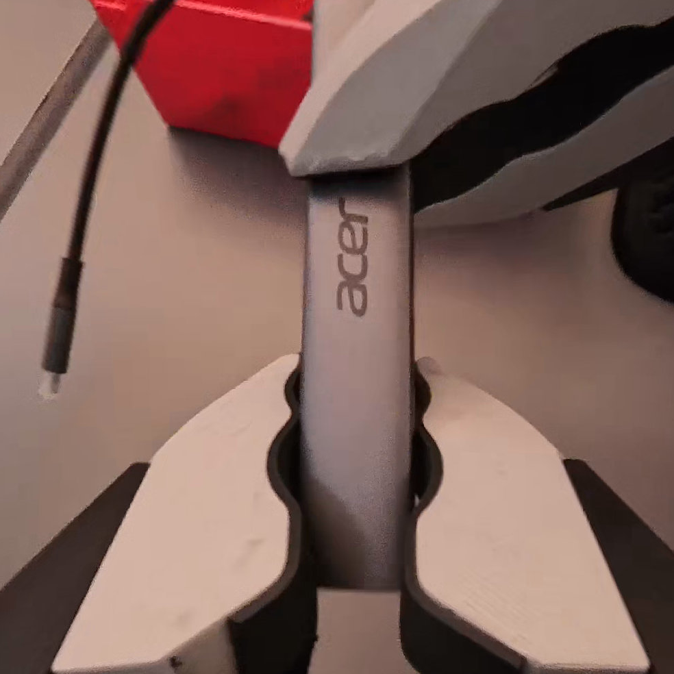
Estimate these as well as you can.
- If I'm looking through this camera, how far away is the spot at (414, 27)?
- 9.2 cm from the camera.
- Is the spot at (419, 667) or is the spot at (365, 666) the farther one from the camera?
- The spot at (365, 666) is more distant.
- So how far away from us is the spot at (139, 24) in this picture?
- About 27.4 cm.
